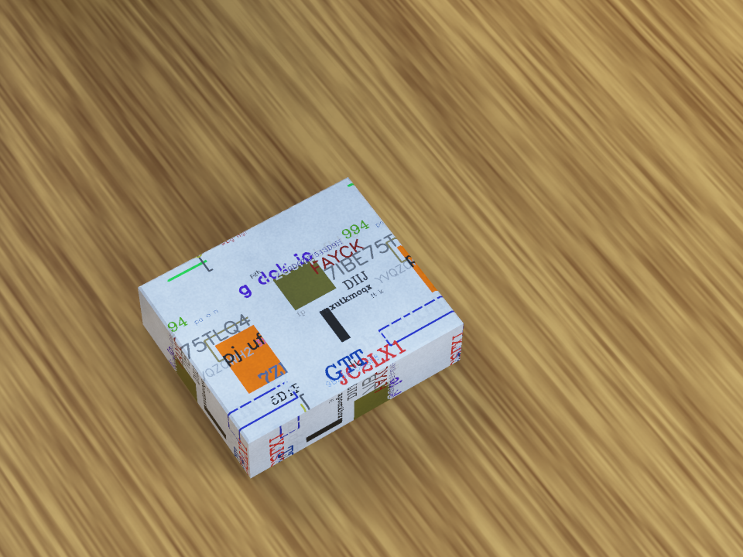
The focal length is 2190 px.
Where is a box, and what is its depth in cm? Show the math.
Pixel: (300, 325)
Edges: (186, 387), (412, 259)
Apparent span = sqrt((412 - 186)^2 + (387 - 259)^2) = 260 px
Physical span ≈ 9.0 cm
Distance from the camera = focal length * physical span / apparent span = 2190 * 9.0 / 260 = 75.8 cm
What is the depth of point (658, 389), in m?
0.761
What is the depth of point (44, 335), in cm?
76.9
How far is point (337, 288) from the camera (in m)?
0.750
